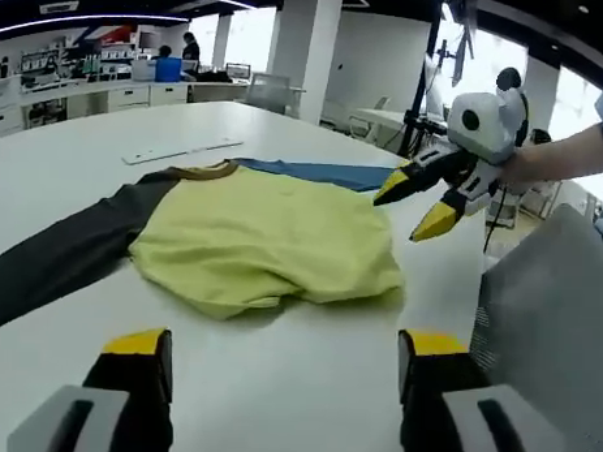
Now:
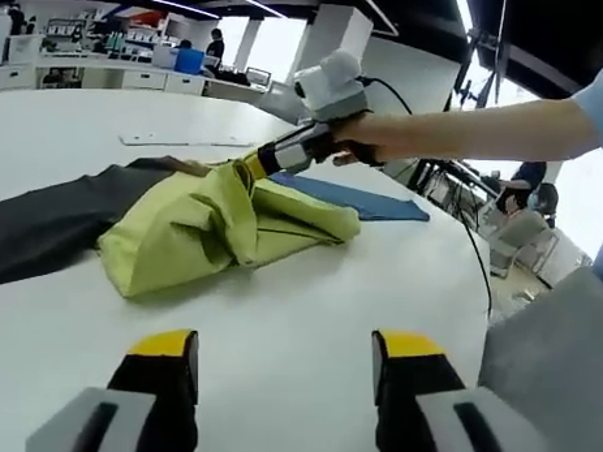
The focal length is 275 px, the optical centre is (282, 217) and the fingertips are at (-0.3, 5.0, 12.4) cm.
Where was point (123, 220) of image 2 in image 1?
[146, 229]
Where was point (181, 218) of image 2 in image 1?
[195, 219]
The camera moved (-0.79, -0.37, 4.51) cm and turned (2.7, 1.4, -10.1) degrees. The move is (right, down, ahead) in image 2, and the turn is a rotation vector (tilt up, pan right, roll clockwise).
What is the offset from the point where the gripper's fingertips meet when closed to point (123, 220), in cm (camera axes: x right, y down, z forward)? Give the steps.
In image 1: (146, 229)
Lens distortion: too large to triangulate
Estimated depth: about 23.1 cm
Right of the camera: about -15.2 cm
Down from the camera: about 0.3 cm
From the fingertips = (right, down, depth) - fingertips = (-15.2, 0.3, 23.1) - (-0.3, 5.0, 12.4) = (-14.9, -4.7, 10.7) cm
Between the fingers? no
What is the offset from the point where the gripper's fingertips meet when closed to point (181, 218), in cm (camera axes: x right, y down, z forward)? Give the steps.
In image 1: (195, 219)
Lens distortion: small
Without the rotation = (195, 219) rotated by (-2.7, -1.4, 10.1) degrees = (187, 216)
Disparity in x = 187 - 181 = 6 px, too small to triangulate
Estimated depth: about 18.1 cm
Right of the camera: about -6.9 cm
Down from the camera: about 0.0 cm
From the fingertips = (right, down, depth) - fingertips = (-6.9, 0.0, 18.1) - (-0.3, 5.0, 12.4) = (-6.6, -5.0, 5.7) cm
Between the fingers? no
